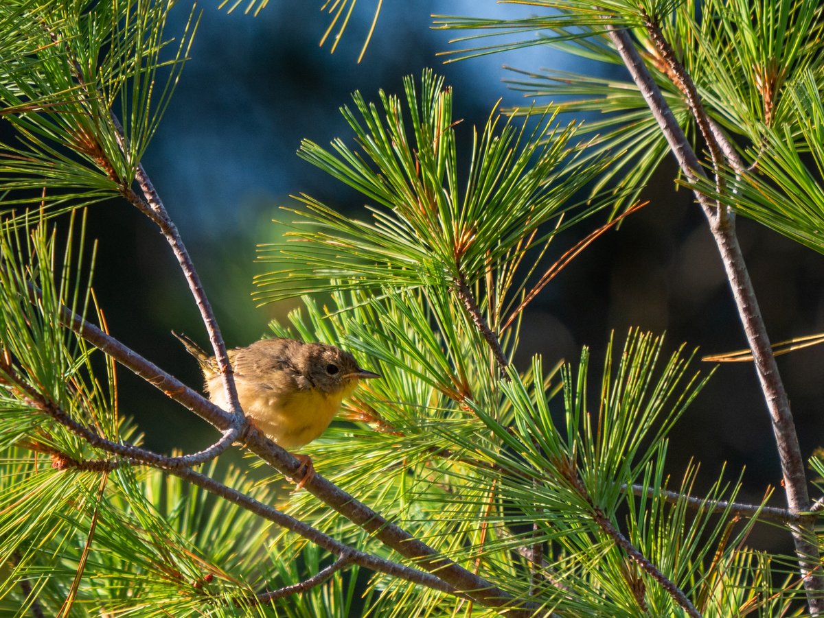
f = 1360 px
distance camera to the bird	670 millimetres.
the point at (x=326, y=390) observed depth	652 millimetres.
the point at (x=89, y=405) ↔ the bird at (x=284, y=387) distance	219 millimetres.
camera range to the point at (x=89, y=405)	456 millimetres.
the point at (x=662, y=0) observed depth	473 millimetres.
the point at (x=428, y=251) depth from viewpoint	519 millimetres.
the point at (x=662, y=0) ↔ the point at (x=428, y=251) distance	127 millimetres.
